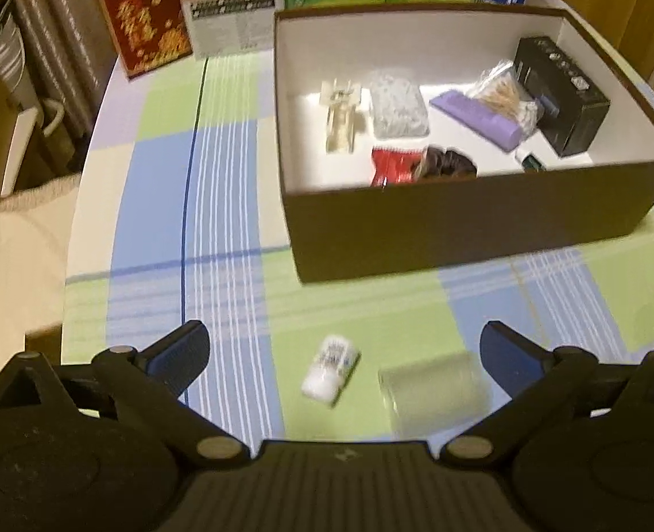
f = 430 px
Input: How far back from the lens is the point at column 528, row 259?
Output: Approximately 35.9 cm.
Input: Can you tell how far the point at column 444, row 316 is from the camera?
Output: Approximately 33.7 cm.
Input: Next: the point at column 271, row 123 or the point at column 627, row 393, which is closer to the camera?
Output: The point at column 627, row 393.
